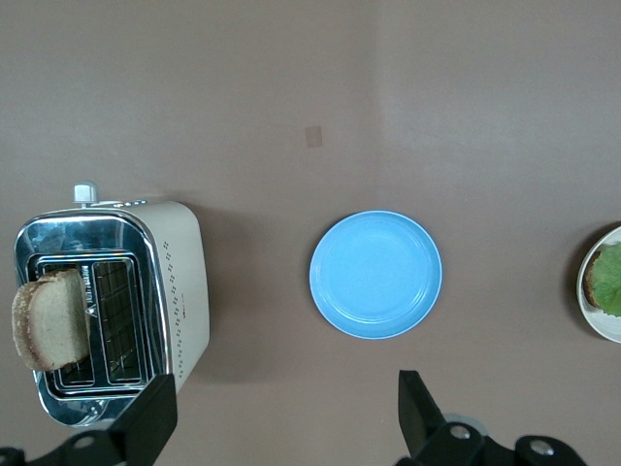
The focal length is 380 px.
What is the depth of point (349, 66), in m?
0.534
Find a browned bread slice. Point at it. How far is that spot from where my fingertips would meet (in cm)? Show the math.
Where the fingertips would meet: pixel (289, 379), depth ≈ 16.4 cm
Browned bread slice: pixel (51, 318), depth ≈ 37.9 cm
Forward = object depth - fingertip depth = 37.9 - 16.4 = 21.5 cm
Right of the fingertips ≈ -25.6 cm
Down from the fingertips ≈ 2.1 cm
Straight-line distance = √(forward² + right² + down²) = √(21.5² + (-25.6)² + 2.1²) = 33.5 cm
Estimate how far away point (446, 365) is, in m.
0.609
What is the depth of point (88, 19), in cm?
52.0
